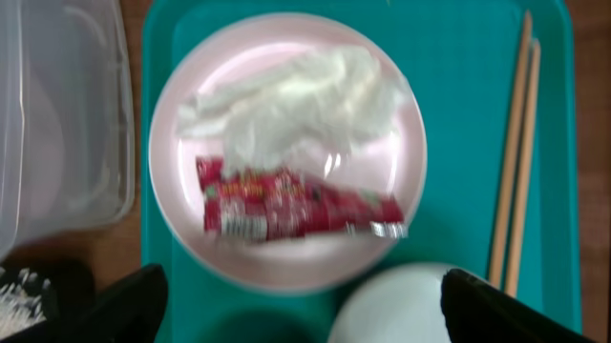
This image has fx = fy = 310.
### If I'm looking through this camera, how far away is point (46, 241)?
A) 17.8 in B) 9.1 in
B)

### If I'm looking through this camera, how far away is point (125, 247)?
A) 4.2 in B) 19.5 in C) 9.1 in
C)

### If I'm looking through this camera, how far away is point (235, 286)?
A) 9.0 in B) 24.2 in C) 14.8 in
A)

